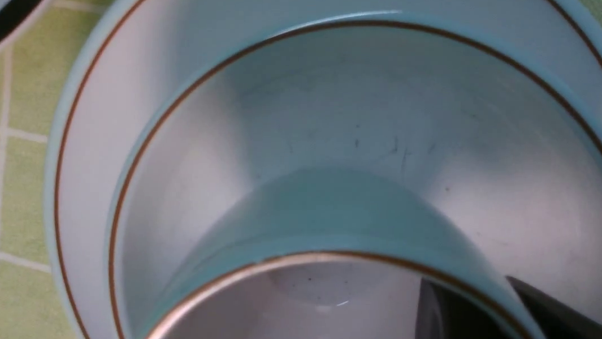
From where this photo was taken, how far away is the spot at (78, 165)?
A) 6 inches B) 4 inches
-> A
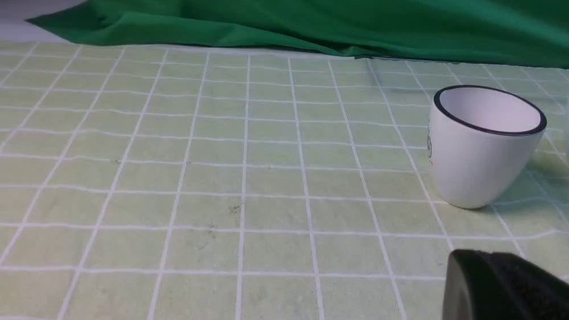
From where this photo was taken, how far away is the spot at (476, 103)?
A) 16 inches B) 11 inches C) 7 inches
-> A
